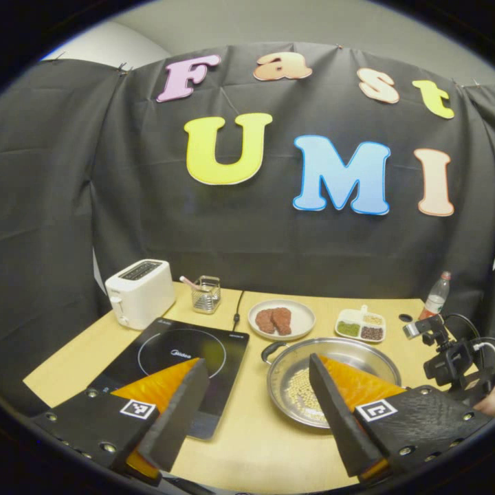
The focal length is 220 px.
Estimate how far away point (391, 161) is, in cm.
68.4
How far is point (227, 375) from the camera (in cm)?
38.1
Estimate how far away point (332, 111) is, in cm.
65.7
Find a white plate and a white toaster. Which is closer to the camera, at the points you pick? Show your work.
White plate: at (302, 313), depth: about 69.1 cm
White toaster: at (139, 292), depth: about 53.6 cm
Comparison: 53.6 < 69.1
Closer to the camera: white toaster
